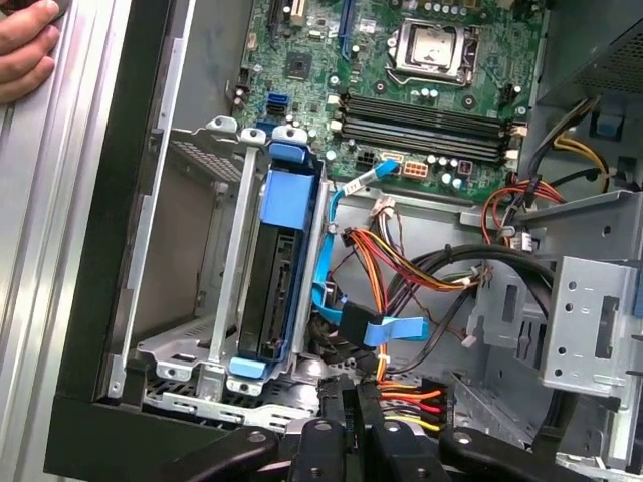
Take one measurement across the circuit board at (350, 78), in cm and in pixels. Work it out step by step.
True size ≈ 24.9 cm
Edges: (242, 64), (527, 103)
Size in the image = √((527 − 242)² + (103 − 64)²) = 288 px
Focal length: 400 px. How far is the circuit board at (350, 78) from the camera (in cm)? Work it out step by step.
Distance = focal length × true size / size in the image = 400 × 24.9 / 288 = 34.6 cm
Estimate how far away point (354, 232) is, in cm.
30.1
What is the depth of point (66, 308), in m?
0.36
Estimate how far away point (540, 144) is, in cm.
34.2
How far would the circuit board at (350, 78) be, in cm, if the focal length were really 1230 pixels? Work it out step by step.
Distance = focal length × true size / size in the image = 1230 × 24.9 / 288 = 106.3 cm
